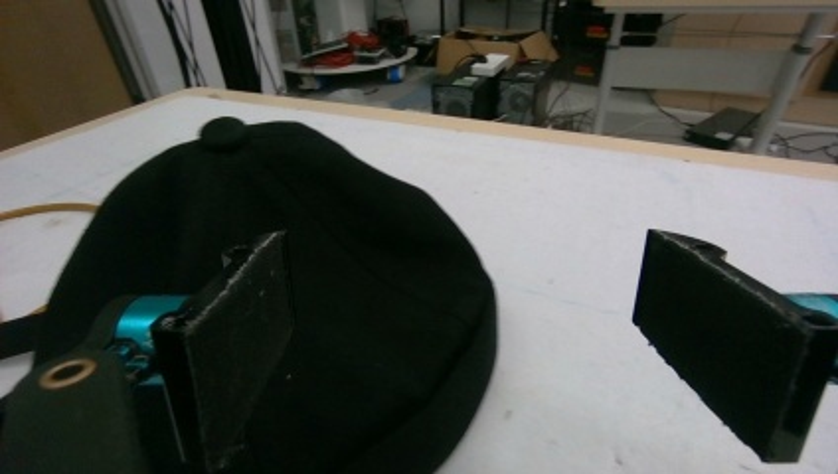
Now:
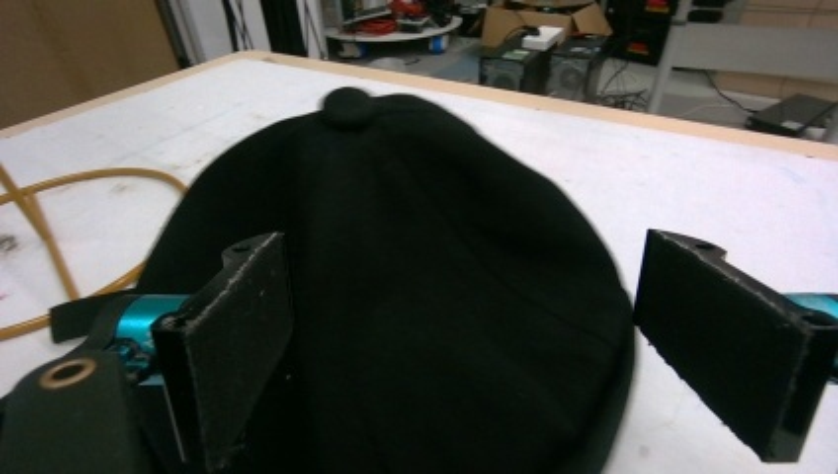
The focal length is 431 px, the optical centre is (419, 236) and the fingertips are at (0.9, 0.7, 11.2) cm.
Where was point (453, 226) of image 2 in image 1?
[325, 229]
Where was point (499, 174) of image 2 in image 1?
[361, 183]
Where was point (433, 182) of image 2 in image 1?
[305, 193]
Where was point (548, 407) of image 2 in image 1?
[401, 374]
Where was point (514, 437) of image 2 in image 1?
[370, 400]
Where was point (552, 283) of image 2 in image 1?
[416, 273]
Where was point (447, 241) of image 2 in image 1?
[319, 242]
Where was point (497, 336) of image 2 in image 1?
[363, 320]
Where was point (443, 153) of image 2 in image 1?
[311, 168]
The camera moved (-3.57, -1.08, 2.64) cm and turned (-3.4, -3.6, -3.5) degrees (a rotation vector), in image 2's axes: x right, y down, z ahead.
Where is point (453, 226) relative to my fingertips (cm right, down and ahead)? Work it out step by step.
Match in image 1: (325, 229)
Lens distortion: small
Corrected for the turn = (325, 229) rotated by (3.4, 3.6, 3.5) degrees = (354, 199)
Parallax in x = 354 − 453 = -99 px
Pixels from centre = 354 − 419 = -65 px
Depth = (focal length × move right − pixels from centre × move ahead) / parallax = (431 × (-3.57) − (-65) × 2.64) / (-99) = (-1538.67 − (-171.6)) / (-99) = -1367.07 / (-99) = 13.8 cm
Right of the camera = (x − centre x) × depth / focal length = (453 − 419) × 13.8 / 431 = 1.1 cm
Down from the camera = (y − centre y) × depth / focal length = (226 − 236) × 13.8 / 431 = -0.3 cm
From the fingertips = (right, down, depth) − fingertips = (1.1, -0.3, 13.8) − (0.9, 0.7, 11.2) = (0.2, -1.0, 2.6) cm
Is that point where the fingertips would close? no
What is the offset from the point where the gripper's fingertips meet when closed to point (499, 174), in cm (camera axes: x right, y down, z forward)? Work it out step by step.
Match in image 1: (361, 183)
Lens distortion: small
Corrected for the turn = (361, 183) rotated by (3.4, 3.6, 3.5) degrees = (392, 155)
Parallax in x = 392 − 499 = -107 px
Pixels from centre = 392 − 419 = -27 px
Depth = (focal length × move right − pixels from centre × move ahead) / parallax = (431 × (-3.57) − (-27) × 2.64) / (-107) = (-1538.67 − (-71.28)) / (-107) = -1467.39 / (-107) = 13.7 cm
Right of the camera = (x − centre x) × depth / focal length = (499 − 419) × 13.7 / 431 = 2.5 cm
Down from the camera = (y − centre y) × depth / focal length = (174 − 236) × 13.7 / 431 = -2.0 cm
From the fingertips = (right, down, depth) − fingertips = (2.5, -2.0, 13.7) − (0.9, 0.7, 11.2) = (1.6, -2.7, 2.5) cm
Is that point where the fingertips would close? no
